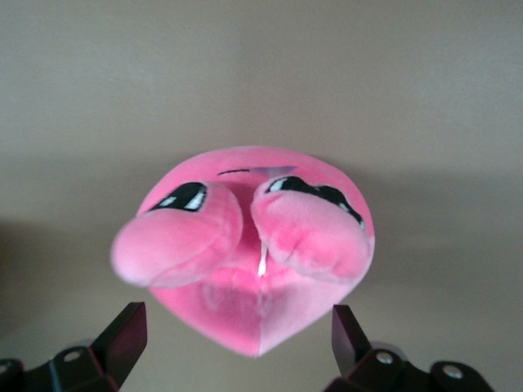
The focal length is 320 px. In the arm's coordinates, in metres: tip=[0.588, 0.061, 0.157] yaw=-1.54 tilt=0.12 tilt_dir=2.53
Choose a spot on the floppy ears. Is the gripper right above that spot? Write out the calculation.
Floppy ears: pixel (175, 246)
Spot straight below the gripper: (246, 294)
Gap right in the image ≈ -0.018 m
Gap up in the image ≈ 0.052 m
Image right, in the arm's axes = (cos(yaw), sin(yaw)) = (cos(-1.54), sin(-1.54)) = (0.031, -1.000)
Image up, in the arm's axes = (-sin(yaw), cos(yaw)) = (1.000, 0.031)
Move = gap right * image right + gap up * image up = -0.018 * (0.031, -1.000) + 0.052 * (1.000, 0.031) = (0.051, 0.020) m
Goal = tip + move = (0.588, 0.061) + (0.051, 0.020) = (0.639, 0.081) m
Length of the move = sqrt(0.051^2 + 0.020^2) = 0.055 m
Lined up (within 0.02 m)? 0.055 >= 0.02, so no
